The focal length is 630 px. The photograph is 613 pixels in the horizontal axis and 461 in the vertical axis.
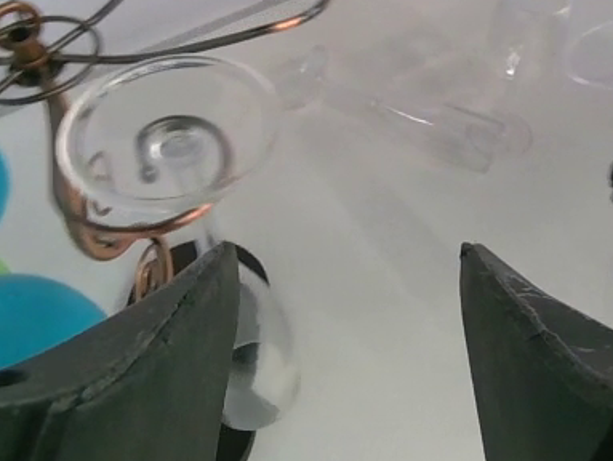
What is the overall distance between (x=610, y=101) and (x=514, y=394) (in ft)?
2.169

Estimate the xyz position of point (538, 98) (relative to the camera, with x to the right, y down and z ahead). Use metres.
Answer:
(0.259, -0.147, 0.668)

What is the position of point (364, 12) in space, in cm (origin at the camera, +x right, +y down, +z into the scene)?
(7.4, -27.9, 77.2)

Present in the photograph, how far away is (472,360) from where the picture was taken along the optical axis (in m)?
0.132

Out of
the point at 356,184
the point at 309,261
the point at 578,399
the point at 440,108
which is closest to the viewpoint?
the point at 578,399

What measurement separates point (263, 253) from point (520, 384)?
49.1cm

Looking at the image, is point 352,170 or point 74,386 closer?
point 74,386

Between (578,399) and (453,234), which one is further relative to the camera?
(453,234)

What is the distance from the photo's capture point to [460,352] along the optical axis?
514 mm

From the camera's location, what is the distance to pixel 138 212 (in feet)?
0.610

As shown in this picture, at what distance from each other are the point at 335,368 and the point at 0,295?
0.311 m

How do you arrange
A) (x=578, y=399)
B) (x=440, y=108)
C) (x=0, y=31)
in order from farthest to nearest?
(x=440, y=108) > (x=0, y=31) > (x=578, y=399)

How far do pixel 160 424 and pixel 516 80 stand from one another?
67.7cm

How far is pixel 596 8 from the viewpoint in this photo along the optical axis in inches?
29.59

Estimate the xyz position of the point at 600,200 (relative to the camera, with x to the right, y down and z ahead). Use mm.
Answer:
(288, -29, 586)

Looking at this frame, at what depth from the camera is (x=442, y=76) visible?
69.7 cm

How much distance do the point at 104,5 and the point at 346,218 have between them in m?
0.373

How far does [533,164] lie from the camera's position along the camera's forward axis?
61.7 centimetres

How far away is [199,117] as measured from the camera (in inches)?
8.13

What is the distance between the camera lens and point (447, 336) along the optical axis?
52.2 cm

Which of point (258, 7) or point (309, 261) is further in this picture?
point (258, 7)

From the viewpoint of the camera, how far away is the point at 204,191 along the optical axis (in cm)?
19.0

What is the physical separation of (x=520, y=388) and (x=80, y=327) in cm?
22.4
